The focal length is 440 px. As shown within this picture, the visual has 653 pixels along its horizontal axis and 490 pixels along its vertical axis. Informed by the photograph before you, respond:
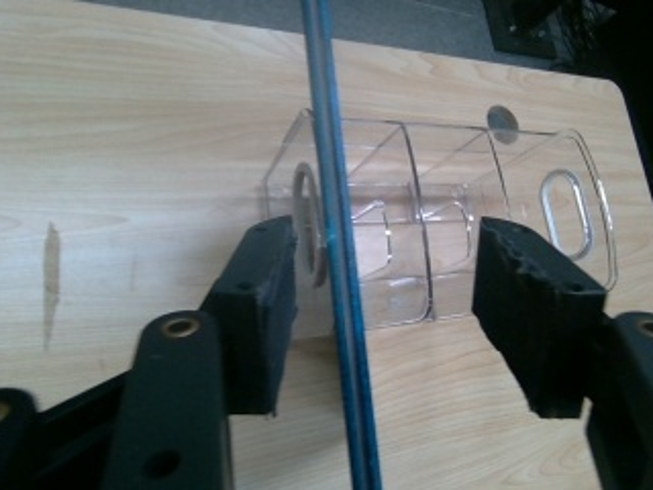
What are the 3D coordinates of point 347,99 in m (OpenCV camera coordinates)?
(0.023, -0.155, 0.469)

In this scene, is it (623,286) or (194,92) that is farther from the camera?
(623,286)

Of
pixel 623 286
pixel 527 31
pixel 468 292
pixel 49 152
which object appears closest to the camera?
pixel 49 152

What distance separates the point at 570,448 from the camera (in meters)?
0.464

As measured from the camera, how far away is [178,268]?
14.37 inches

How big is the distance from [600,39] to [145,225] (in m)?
1.510

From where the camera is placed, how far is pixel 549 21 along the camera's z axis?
1.680m

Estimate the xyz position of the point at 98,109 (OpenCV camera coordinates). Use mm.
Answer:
(-188, -112, 372)

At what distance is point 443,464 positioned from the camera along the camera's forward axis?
16.10 inches

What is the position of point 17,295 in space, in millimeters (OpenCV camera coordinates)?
(-221, 36, 323)

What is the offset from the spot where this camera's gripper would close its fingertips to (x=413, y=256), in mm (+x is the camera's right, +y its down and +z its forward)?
(74, 9, 336)

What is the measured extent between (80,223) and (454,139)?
1.000 feet

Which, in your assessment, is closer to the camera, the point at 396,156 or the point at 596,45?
the point at 396,156

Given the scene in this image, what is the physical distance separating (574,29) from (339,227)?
78.44 inches

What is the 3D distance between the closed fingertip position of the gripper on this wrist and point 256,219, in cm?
29.7

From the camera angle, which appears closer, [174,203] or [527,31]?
[174,203]

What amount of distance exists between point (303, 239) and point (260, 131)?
16.0cm

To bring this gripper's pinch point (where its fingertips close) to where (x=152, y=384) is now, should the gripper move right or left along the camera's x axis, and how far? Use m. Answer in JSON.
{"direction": "left", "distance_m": 0.038}

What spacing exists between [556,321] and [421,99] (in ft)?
1.548

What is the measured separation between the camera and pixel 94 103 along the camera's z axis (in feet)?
1.221

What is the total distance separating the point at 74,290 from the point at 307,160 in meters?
0.201

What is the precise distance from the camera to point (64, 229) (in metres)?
0.343

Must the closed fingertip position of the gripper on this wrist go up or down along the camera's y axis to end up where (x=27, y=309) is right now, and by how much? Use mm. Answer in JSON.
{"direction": "down", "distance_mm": 44}

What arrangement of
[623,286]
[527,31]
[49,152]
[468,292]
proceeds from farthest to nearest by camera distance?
[527,31] → [623,286] → [468,292] → [49,152]

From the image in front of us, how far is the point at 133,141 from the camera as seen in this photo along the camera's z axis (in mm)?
375

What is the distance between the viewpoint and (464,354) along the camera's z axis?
443 millimetres

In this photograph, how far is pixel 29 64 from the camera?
361 mm
